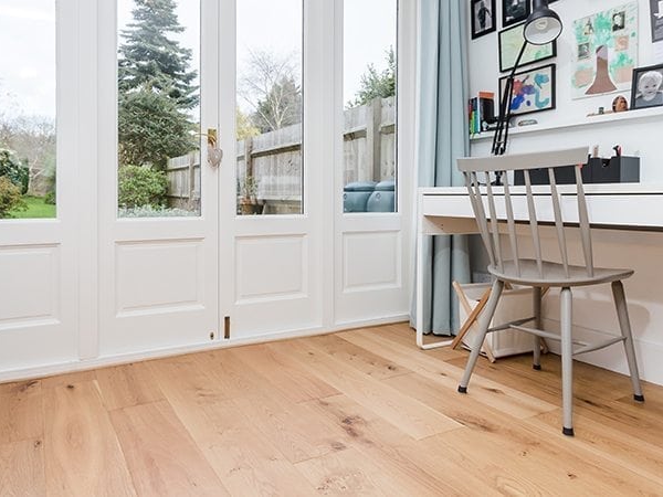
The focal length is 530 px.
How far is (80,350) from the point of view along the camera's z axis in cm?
215

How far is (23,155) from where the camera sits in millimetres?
2025

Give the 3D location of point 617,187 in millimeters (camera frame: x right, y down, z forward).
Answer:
(875, -189, 1667)

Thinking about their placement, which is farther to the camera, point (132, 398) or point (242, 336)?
point (242, 336)

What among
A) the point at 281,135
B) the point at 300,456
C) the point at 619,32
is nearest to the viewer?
the point at 300,456

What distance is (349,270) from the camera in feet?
9.44

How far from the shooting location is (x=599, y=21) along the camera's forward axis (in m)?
2.28

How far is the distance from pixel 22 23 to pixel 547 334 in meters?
2.29

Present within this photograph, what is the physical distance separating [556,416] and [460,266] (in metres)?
1.12

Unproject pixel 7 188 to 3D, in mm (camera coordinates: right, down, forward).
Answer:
(-1275, -237, 1999)

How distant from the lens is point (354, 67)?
9.30ft

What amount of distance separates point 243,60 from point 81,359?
155cm

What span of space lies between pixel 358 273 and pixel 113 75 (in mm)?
1561

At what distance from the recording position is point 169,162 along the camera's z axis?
2.35 m

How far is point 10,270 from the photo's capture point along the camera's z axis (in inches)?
78.6

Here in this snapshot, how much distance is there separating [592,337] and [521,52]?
51.6 inches

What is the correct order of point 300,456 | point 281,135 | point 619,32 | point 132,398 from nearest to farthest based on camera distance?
point 300,456
point 132,398
point 619,32
point 281,135

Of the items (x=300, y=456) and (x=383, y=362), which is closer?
(x=300, y=456)

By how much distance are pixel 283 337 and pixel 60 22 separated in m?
1.71

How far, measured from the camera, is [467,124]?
9.28 ft

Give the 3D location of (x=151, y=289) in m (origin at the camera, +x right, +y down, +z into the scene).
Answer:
(-0.81, 0.19, 2.31)

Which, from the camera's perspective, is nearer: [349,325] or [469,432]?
[469,432]

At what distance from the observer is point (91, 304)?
2.17 metres
